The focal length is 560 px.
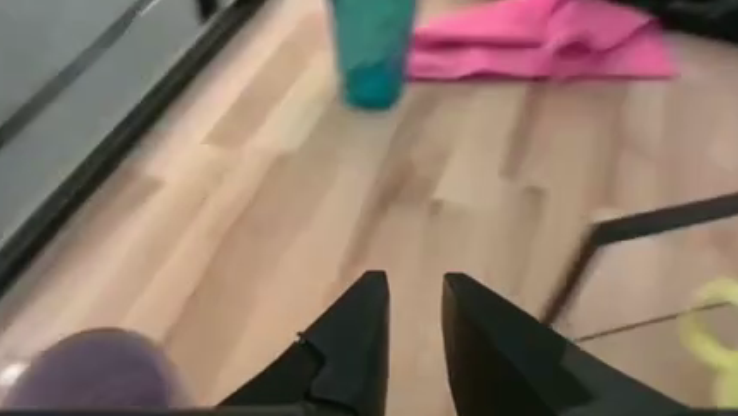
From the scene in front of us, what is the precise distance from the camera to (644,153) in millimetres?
505

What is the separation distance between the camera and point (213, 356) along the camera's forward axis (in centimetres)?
38.9

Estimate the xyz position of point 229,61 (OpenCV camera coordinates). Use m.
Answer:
(-0.148, -0.155, 0.582)

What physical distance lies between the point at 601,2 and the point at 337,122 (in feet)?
1.065

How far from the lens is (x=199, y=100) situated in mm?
547

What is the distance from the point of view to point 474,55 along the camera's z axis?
22.67 inches

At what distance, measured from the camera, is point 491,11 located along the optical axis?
60.2 centimetres

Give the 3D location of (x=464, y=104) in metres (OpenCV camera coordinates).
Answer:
(0.093, -0.102, 0.545)

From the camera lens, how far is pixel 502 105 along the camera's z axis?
0.543 m

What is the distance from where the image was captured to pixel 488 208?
0.466 m

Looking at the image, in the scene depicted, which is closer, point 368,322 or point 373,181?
point 368,322

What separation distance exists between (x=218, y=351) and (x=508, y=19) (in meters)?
0.445

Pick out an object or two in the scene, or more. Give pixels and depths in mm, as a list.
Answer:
- purple cup [93, 375]: 297 mm

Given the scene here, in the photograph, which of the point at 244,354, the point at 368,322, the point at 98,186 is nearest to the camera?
the point at 368,322

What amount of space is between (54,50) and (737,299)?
2587 millimetres

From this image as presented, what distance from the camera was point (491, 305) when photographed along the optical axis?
0.291 ft

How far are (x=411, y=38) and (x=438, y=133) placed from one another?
9.0 cm

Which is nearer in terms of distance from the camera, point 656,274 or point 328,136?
point 656,274
